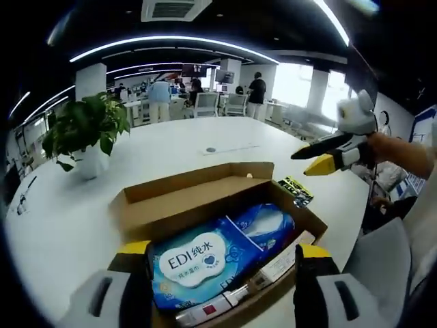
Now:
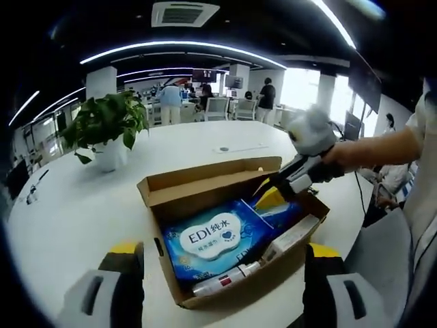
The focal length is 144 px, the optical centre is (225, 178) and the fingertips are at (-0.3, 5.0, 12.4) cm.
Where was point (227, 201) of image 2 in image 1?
[210, 218]
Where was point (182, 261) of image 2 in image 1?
[163, 288]
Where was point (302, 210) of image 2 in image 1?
[296, 227]
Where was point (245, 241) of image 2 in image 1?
[230, 267]
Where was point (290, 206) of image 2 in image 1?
[283, 222]
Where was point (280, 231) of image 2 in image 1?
[271, 254]
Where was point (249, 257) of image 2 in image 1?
[235, 285]
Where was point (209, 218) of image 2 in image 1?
[191, 239]
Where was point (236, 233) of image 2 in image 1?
[220, 257]
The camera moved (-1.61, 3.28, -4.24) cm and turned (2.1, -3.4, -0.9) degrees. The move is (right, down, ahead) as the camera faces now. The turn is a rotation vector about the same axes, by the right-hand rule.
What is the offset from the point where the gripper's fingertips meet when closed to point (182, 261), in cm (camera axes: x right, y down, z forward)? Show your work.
In image 1: (163, 288)
Lens distortion: too large to triangulate
Depth ≈ 18.4 cm
Right of the camera ≈ -6.4 cm
Down from the camera ≈ 12.3 cm
Offset = (right, down, depth) - fingertips = (-6.4, 12.3, 18.4) - (-0.3, 5.0, 12.4) = (-6.1, 7.3, 6.0) cm
If I closed now, would that point be between the fingertips? no
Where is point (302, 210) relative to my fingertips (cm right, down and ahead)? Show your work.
In image 1: (296, 227)
Lens distortion: significant, but it mostly cancels in the depth
Corrected for the turn = (296, 227) rotated by (-2.1, 3.4, 0.9) degrees = (307, 236)
Shift in y = 236 - 210 = 26 px
Pixels from centre = 236 - 178 = 58 px
Depth = (focal length * move down - pixels from centre * move ahead) / shift = (144 * 3.28 - 58 * (-4.24)) / 26 = (472.32 - (-245.92)) / 26 = 718.24 / 26 = 27.6 cm
Right of the camera ≈ 16.7 cm
Down from the camera ≈ 6.9 cm
Offset = (right, down, depth) - fingertips = (16.7, 6.9, 27.6) - (-0.3, 5.0, 12.4) = (17.0, 1.9, 15.2) cm
If I closed now, would that point be between the fingertips? no
